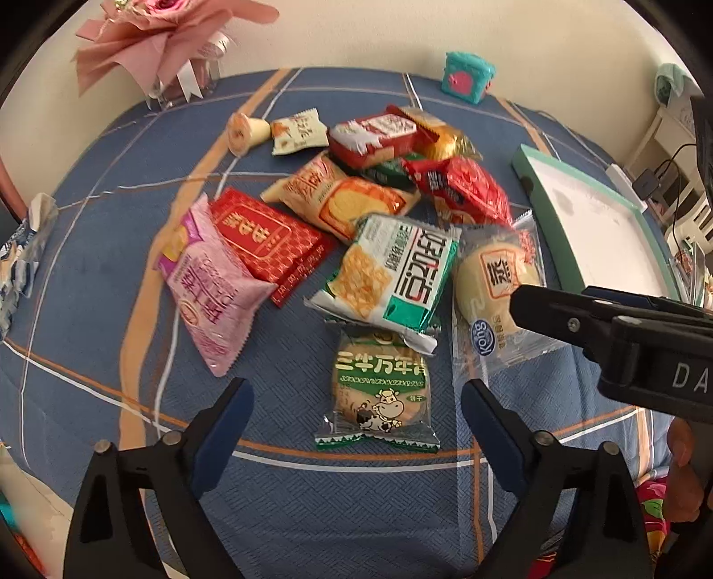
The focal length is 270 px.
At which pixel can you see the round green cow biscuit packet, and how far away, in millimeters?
(379,392), 128 millimeters

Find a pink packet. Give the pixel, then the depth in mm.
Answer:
(210, 285), 124 mm

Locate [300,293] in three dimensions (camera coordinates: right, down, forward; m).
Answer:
(-0.035, -0.008, 0.170)

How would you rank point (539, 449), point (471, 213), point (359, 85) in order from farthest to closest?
point (359, 85) → point (471, 213) → point (539, 449)

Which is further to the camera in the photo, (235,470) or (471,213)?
(471,213)

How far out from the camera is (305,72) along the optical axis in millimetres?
353

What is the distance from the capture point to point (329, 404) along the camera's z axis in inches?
5.58

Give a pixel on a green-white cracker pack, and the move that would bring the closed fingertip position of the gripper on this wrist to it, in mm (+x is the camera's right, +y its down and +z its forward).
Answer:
(392, 272), offset (18, -51, 1)

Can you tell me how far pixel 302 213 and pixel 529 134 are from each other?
0.406 m

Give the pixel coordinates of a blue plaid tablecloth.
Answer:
(89, 276)

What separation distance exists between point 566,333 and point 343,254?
5.64 inches

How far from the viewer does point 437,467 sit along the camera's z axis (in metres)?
0.128

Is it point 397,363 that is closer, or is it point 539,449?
point 539,449

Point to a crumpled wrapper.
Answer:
(22, 250)

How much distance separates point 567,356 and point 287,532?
221 millimetres

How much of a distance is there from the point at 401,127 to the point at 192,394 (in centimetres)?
24.3

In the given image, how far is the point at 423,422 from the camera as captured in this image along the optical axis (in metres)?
0.125

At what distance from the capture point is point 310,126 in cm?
23.1

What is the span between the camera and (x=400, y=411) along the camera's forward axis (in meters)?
0.125

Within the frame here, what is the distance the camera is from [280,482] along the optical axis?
4.71 inches

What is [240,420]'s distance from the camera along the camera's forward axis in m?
0.091

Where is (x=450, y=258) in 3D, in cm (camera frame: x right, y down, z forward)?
(4.9, -2.4, 13.4)
